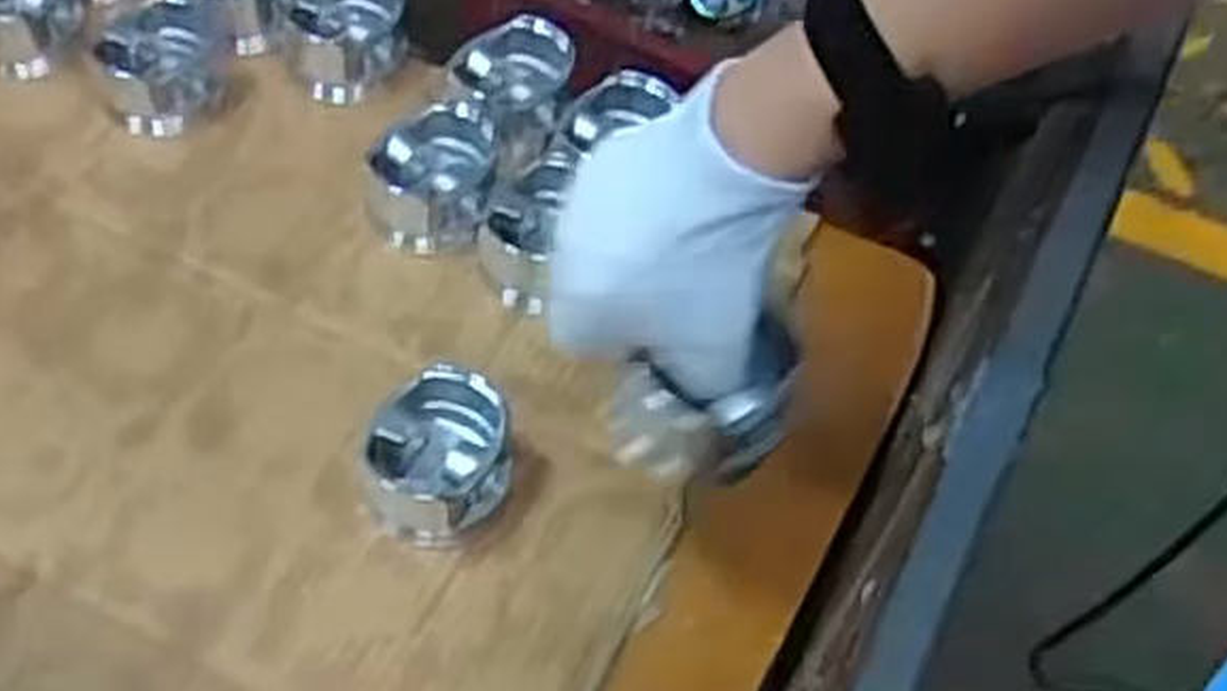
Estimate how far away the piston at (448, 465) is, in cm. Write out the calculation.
Edges: (438, 363), (438, 546)
True size ≈ 8.9 cm
Size in the image = 546 − 363 = 183 px
Focal length ≈ 1360 px
Distance = focal length × true size / size in the image = 1360 × 8.9 / 183 = 66.1 cm
